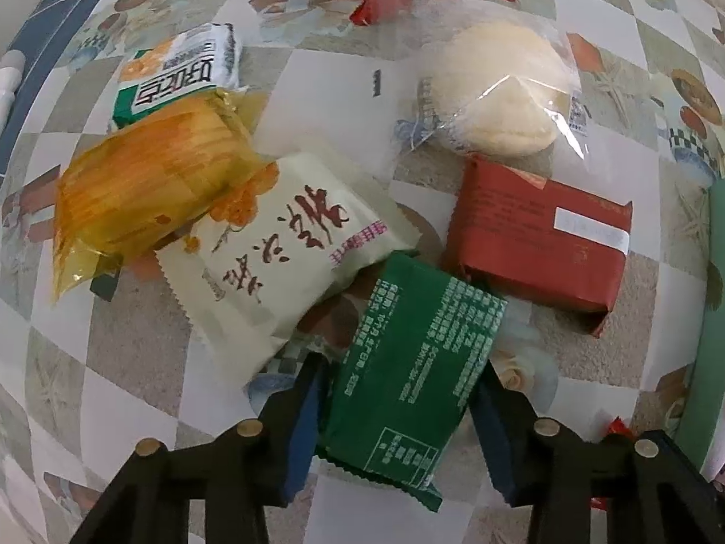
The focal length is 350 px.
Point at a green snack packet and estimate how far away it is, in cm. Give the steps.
Location: (412, 365)
Opposite edges: (345, 358), (468, 398)
Size in pixels = √((468 - 345)² + (398 - 358)²) = 129 px
True size ≈ 4.0 cm
Distance from the camera = focal length · true size / size in pixels = 350 · 4.0 / 129 = 10.9 cm
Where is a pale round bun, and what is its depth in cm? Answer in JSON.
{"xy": [508, 122], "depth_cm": 11.3}
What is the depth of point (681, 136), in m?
0.145
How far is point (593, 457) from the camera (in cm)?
6.6
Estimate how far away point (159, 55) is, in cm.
11.9
